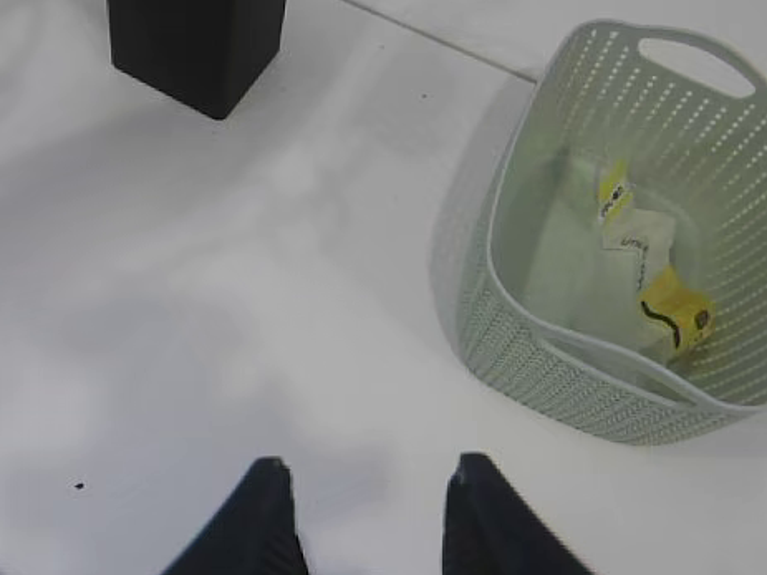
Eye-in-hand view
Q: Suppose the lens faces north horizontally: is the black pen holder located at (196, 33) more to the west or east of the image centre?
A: West.
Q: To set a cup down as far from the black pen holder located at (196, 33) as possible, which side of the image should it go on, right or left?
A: Right.
